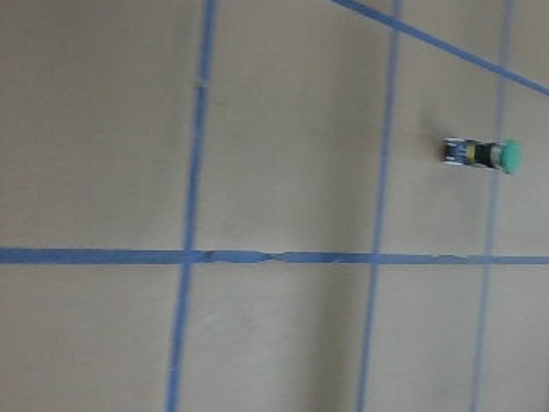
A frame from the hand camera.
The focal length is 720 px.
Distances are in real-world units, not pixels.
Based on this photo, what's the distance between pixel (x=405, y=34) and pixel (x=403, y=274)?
Around 21.6cm.
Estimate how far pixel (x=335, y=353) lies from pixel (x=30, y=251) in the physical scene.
Around 27.5cm.
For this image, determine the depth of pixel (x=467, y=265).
Around 70.6cm.
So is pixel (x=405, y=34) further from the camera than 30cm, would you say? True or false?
True.
